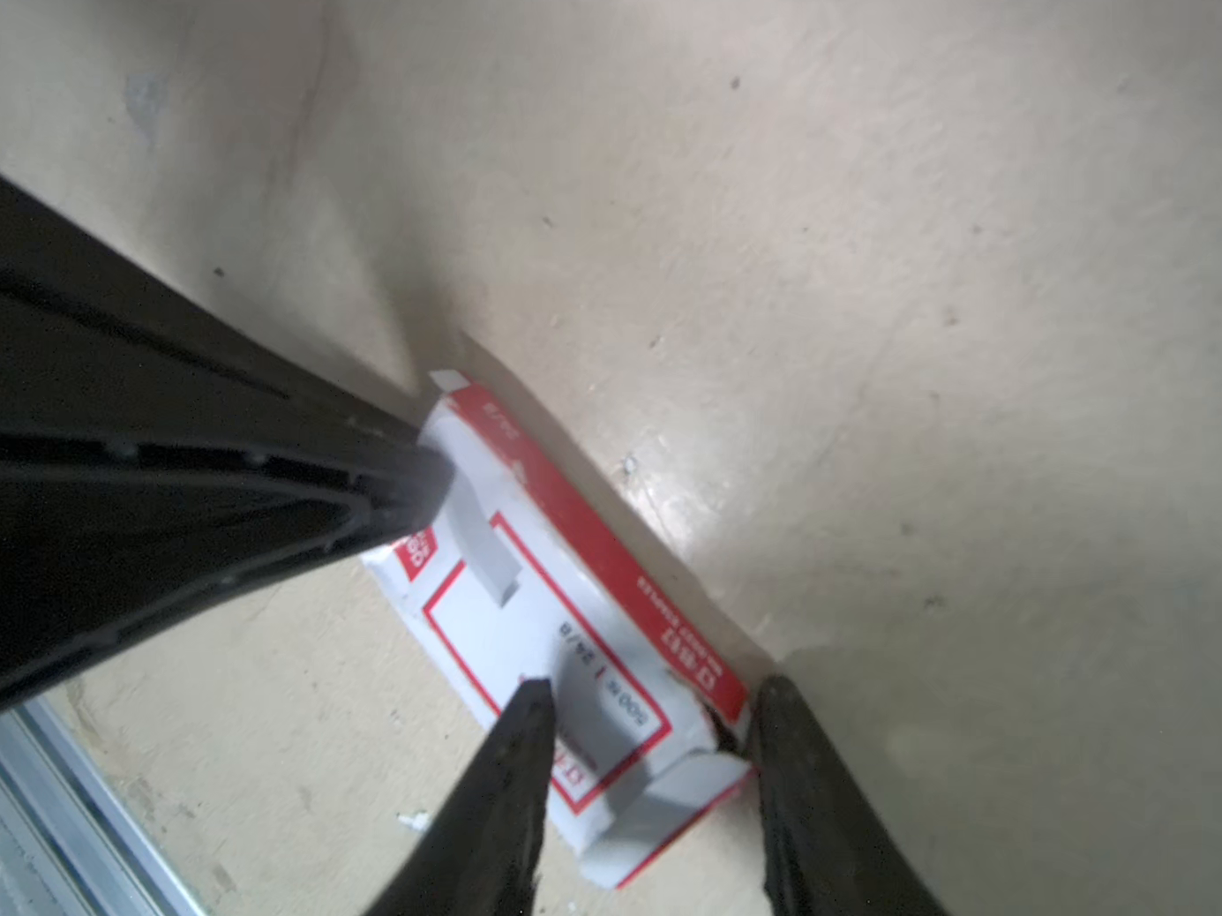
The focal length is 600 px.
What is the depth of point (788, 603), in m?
0.097
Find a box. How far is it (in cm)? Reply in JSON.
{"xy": [521, 594], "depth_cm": 10.5}
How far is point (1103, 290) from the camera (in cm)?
7.8
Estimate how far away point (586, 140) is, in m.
0.103
